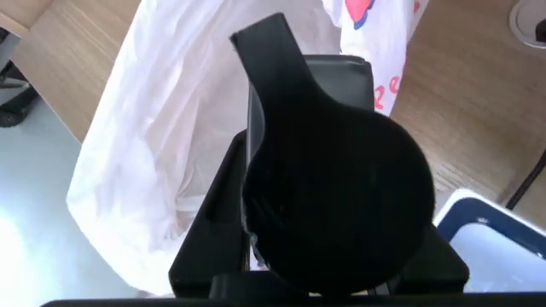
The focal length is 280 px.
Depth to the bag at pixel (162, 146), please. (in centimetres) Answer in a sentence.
The depth of the bag at pixel (162, 146) is 27 centimetres.
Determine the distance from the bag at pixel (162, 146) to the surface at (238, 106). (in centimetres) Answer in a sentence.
Measured point to point, the bag at pixel (162, 146) and the surface at (238, 106) are 9 centimetres apart.
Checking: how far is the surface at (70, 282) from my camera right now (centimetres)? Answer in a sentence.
In this image, the depth of the surface at (70, 282) is roughly 116 centimetres.
